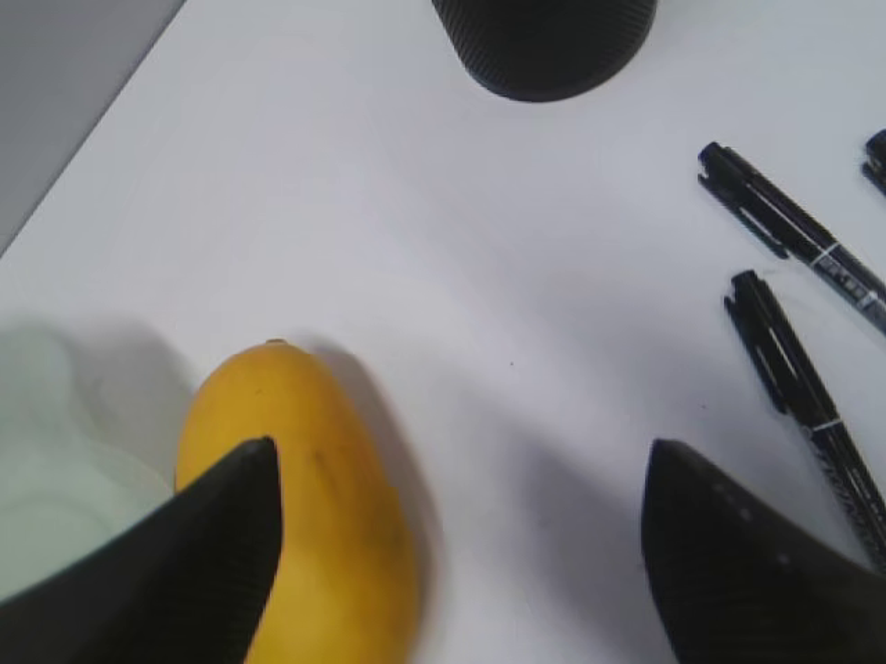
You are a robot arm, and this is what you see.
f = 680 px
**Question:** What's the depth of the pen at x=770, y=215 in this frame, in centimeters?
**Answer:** 21 cm

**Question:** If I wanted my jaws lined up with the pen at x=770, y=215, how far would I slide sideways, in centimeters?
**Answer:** right 10 cm

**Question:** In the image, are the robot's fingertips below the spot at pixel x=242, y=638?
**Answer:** no

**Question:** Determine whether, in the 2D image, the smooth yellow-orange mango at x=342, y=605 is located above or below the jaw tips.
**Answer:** below

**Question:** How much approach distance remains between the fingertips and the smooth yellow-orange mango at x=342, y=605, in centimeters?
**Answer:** 5 cm

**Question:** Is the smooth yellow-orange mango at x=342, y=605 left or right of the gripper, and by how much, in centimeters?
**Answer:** left 3 cm

